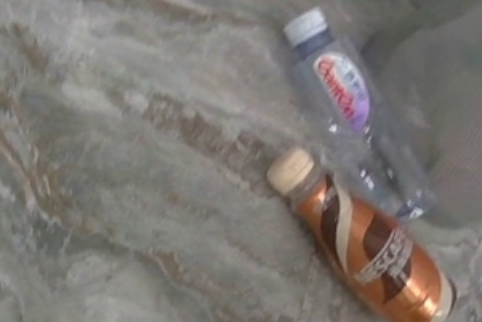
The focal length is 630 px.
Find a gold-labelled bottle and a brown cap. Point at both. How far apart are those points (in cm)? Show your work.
Gold-labelled bottle: pixel (369, 250), depth ≈ 43.6 cm
Brown cap: pixel (295, 164), depth ≈ 43.3 cm
Difference across the image ≈ 7.8 cm
Depth difference = 43.6 − 43.3 = 0.3 cm
Straight-line distance = √(difference across the image² + depth difference²) = √(7.8² + 0.3²) = 7.8 cm
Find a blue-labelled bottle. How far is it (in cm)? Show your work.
Position in the image: (369, 146)
Opposite edges: (301, 15), (406, 218)
Apparent span = √((406 − 301)² + (218 − 15)²) = 229 px
Actual span ≈ 18.0 cm
Distance = focal length × actual span / apparent span = 630 × 18.0 / 229 = 49.5 cm
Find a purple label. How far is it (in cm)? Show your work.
Position in the image: (341, 79)
Opposite edges: (327, 54), (366, 122)
Apparent span = √((366 − 327)² + (122 − 54)²) = 78 px
Actual span ≈ 5.9 cm
Distance = focal length × actual span / apparent span = 630 × 5.9 / 78 = 47.7 cm
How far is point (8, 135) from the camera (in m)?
0.323
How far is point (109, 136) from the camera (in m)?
0.367
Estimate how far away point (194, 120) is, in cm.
41.8
